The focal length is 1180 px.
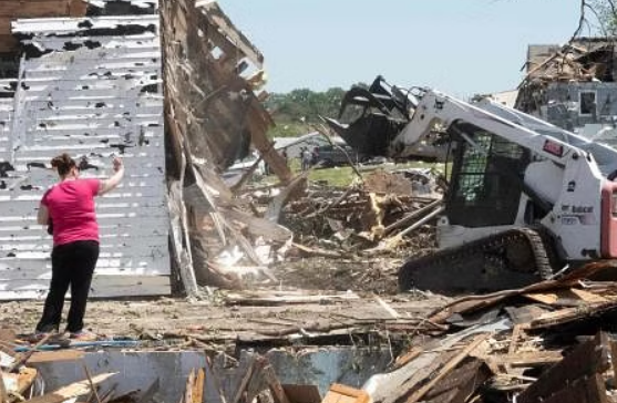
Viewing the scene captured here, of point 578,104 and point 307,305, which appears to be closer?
point 307,305

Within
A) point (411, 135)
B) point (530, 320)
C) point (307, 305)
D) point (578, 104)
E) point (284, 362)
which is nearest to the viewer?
point (530, 320)

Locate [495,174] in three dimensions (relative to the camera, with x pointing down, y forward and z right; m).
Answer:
(-0.31, 13.47, 2.15)

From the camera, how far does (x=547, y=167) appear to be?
12.8 m

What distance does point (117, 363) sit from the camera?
9386 millimetres

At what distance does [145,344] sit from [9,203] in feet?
16.7

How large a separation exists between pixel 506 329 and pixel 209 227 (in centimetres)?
718

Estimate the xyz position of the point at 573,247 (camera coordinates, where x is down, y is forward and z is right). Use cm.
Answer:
(49, 1246, 281)

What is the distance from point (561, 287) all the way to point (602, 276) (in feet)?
7.24

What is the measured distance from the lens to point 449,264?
13.4 metres

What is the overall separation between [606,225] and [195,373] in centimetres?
515

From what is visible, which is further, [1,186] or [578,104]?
[578,104]

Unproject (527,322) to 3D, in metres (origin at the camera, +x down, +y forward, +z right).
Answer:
(0.82, 7.98, 1.49)

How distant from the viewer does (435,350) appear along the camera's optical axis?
770cm

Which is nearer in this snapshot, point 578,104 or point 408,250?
point 408,250

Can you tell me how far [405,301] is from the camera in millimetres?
12575

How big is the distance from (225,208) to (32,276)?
8.20 feet

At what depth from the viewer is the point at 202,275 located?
47.7 feet

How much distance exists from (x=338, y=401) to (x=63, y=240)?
441 centimetres

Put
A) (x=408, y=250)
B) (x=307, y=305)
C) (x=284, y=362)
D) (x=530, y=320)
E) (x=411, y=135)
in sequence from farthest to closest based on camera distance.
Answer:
(x=408, y=250) > (x=411, y=135) > (x=307, y=305) > (x=284, y=362) > (x=530, y=320)

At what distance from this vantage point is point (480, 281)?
13310mm

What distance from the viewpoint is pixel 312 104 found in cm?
7171

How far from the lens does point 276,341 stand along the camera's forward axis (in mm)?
9691
